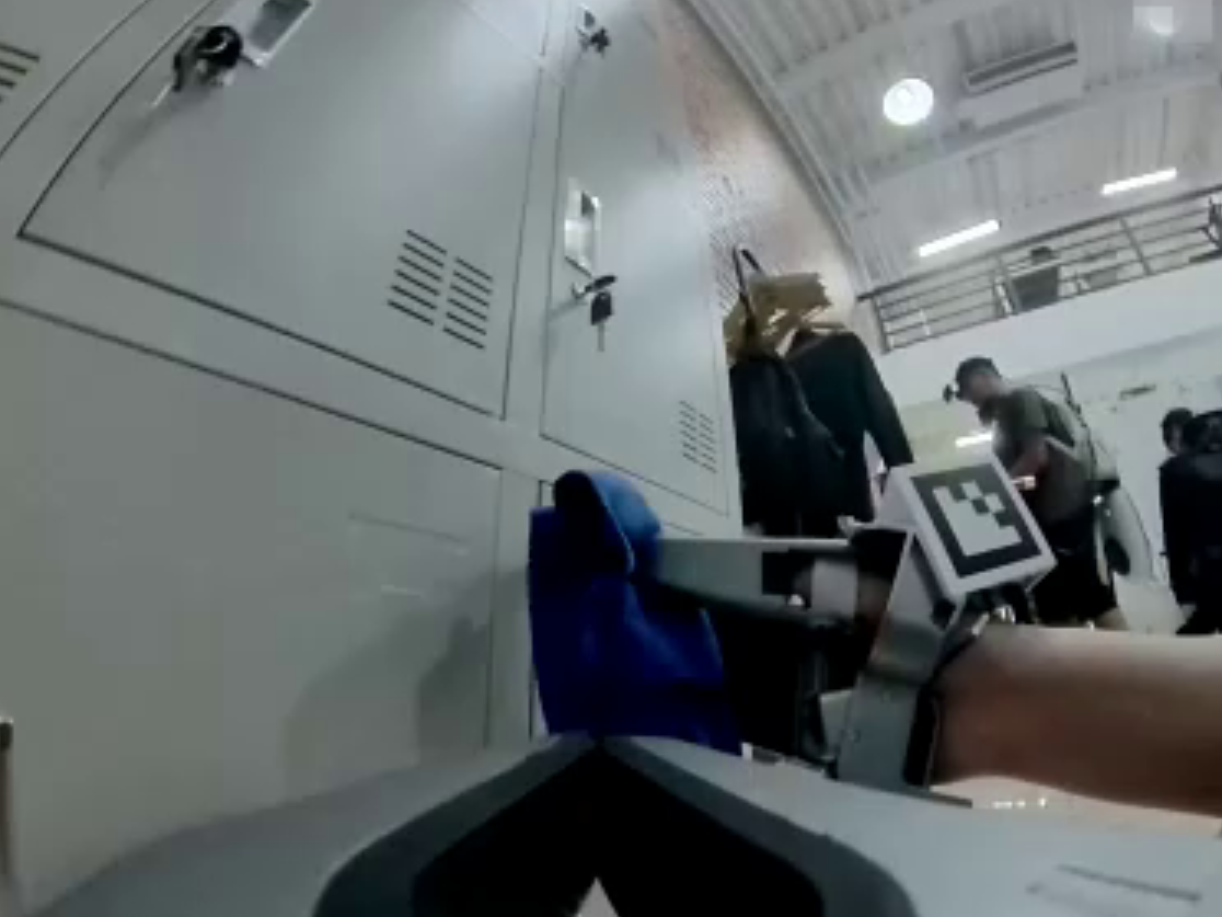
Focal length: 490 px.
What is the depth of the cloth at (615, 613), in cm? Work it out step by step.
Real span ~ 7.9 cm
Edge pixels: (529, 620), (696, 608)
Apparent span = sqrt((696 - 529)**2 + (620 - 608)**2) = 167 px
Depth = focal length * real span / apparent span = 490 * 7.9 / 167 = 23.2 cm
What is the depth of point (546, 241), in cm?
36.7
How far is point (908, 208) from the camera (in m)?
3.934
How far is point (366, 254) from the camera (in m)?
0.242
